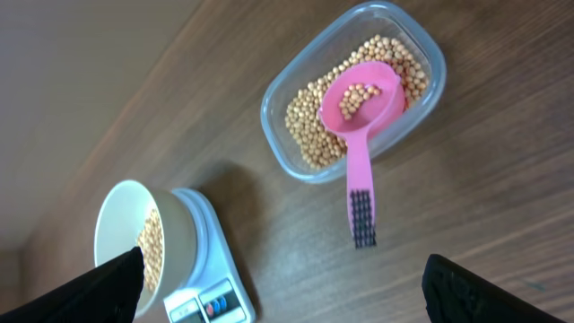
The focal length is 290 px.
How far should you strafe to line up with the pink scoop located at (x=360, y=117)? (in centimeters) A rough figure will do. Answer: Right by 7 cm
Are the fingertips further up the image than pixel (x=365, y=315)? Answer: Yes
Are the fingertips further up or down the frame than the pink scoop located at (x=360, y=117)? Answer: Down
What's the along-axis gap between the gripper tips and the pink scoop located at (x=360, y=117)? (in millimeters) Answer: Roughly 204 mm
